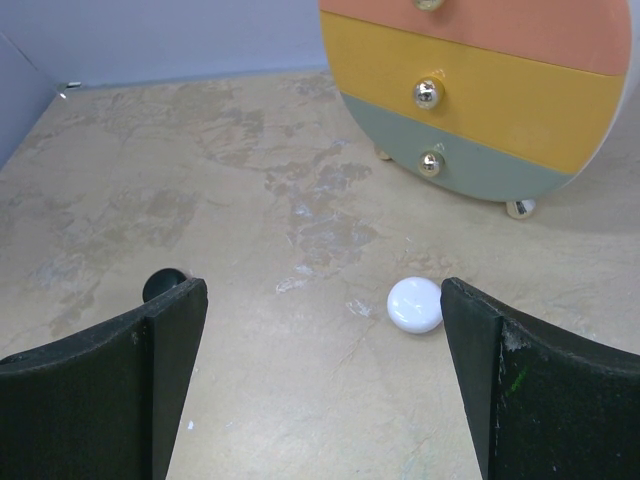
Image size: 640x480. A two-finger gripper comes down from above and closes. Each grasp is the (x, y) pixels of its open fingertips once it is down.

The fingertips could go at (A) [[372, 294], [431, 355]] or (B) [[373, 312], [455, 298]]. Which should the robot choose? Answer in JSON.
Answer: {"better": "B", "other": "slips"}

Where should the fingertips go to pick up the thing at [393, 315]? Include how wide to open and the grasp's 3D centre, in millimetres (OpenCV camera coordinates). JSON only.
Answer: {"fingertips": [[376, 311], [449, 304]], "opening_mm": 63, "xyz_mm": [76, 55, 345]}

